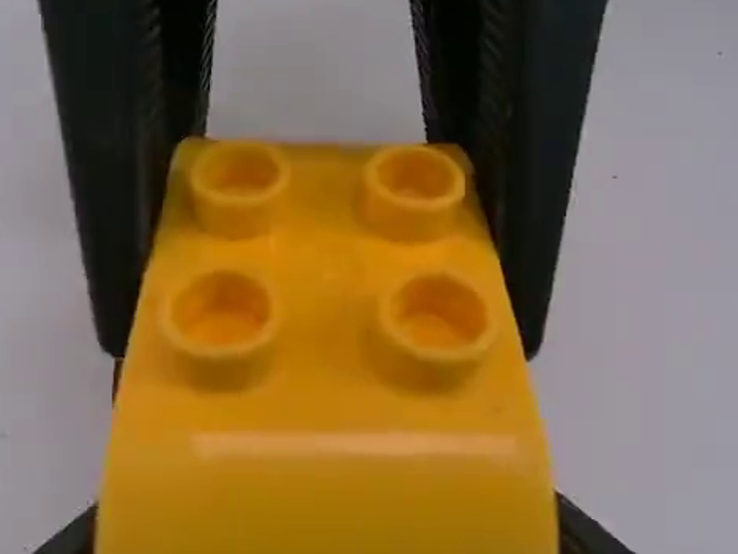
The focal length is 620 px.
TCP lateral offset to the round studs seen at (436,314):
Right 1 cm.
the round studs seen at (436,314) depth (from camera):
6 cm.
